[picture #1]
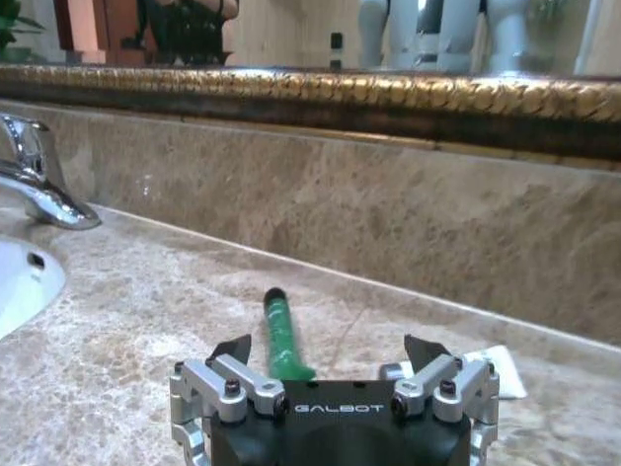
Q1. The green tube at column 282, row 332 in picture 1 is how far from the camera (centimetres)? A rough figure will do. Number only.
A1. 26

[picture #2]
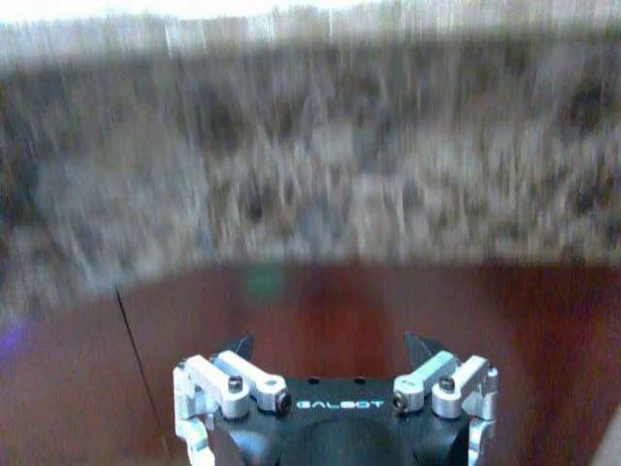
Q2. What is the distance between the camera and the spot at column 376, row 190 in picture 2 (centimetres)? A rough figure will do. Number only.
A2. 31

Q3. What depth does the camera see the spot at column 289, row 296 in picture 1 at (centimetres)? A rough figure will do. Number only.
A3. 36

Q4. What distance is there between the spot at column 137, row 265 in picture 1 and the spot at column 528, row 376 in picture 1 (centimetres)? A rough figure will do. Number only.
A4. 43

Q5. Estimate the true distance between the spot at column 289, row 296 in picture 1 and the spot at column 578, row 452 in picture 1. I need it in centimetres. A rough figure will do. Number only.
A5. 26

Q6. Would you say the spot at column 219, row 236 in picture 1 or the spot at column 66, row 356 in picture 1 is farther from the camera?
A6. spot at column 219, row 236 in picture 1

